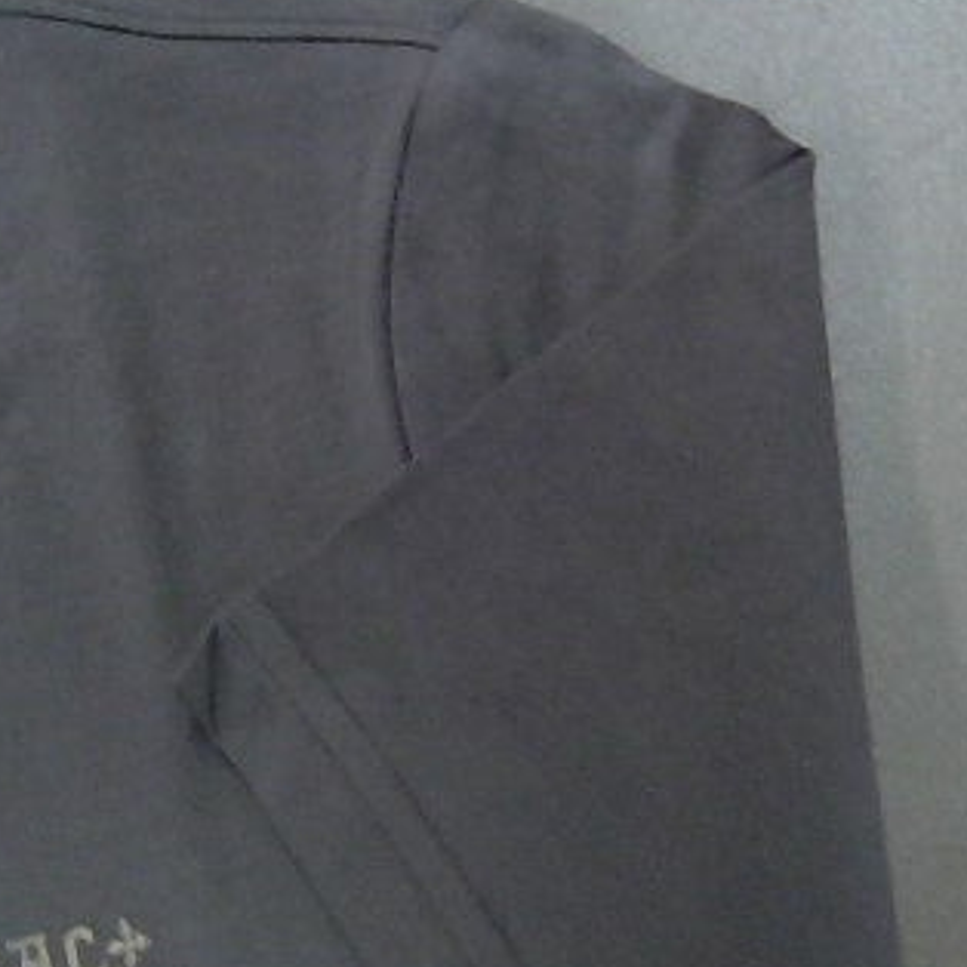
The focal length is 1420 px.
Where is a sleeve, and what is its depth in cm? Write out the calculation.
Position in the image: (543, 719)
Endpoints: (181, 683), (851, 600)
Apparent span = √((851 - 181)² + (683 - 600)²) = 675 px
Real span ≈ 11.4 cm
Depth = focal length × real span / apparent span = 1420 × 11.4 / 675 = 24.0 cm
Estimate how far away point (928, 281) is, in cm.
23.2
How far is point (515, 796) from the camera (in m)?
0.231
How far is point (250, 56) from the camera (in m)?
0.267
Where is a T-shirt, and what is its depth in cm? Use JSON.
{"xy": [189, 719], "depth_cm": 24.7}
